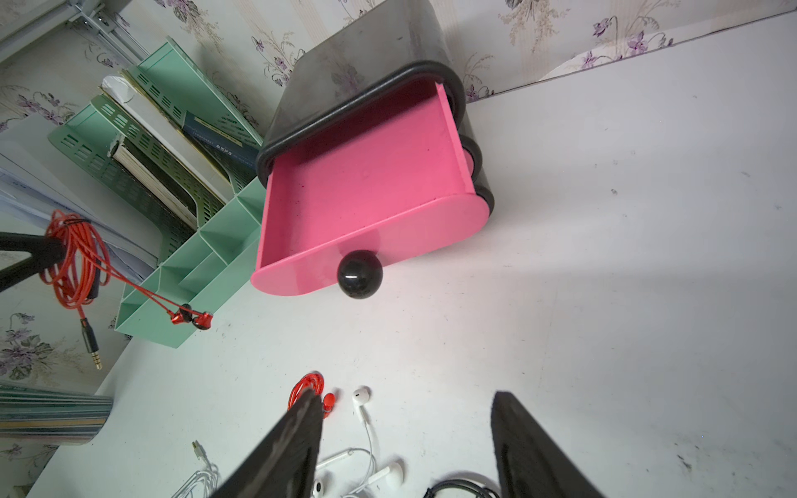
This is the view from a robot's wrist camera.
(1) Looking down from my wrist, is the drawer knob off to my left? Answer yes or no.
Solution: Yes
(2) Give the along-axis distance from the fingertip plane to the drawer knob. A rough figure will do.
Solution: 0.09 m
